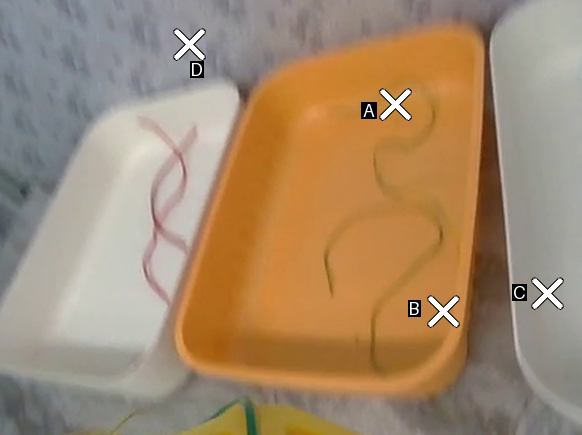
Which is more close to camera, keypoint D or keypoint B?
keypoint B

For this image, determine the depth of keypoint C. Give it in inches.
That's 17.5 inches.

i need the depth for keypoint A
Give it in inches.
Its depth is about 24.6 inches.

